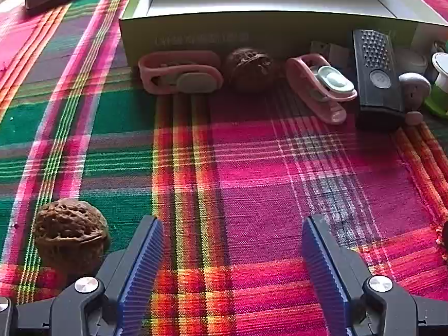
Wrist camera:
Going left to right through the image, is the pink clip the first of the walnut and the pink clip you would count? yes
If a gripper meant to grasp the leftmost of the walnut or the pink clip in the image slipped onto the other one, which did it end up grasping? the walnut
